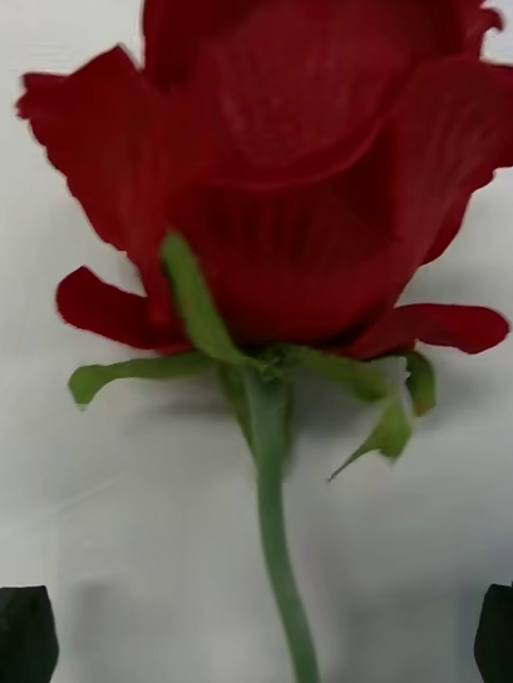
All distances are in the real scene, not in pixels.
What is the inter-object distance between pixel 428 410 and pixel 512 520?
3.8cm

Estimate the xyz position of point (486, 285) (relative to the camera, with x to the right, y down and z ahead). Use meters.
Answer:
(0.064, -0.016, 0.135)

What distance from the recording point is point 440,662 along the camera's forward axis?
0.12 m

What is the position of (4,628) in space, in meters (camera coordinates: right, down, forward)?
(-0.045, 0.051, 0.086)

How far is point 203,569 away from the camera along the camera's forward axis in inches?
4.78

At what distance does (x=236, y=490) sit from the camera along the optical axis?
0.12 meters

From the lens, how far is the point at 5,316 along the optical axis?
0.13 metres

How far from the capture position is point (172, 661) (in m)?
0.12

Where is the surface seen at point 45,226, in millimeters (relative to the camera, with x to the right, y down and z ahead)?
(-55, -30, 131)

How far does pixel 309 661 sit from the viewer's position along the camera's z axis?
0.12 metres

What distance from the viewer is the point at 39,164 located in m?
0.13

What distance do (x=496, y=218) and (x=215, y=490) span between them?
108 millimetres

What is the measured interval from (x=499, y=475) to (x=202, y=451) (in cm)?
7.9

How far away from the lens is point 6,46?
0.14 meters

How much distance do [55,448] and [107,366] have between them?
0.086ft

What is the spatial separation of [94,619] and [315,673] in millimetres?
56

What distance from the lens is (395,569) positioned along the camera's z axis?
4.88 inches

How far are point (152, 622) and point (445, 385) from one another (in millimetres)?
97
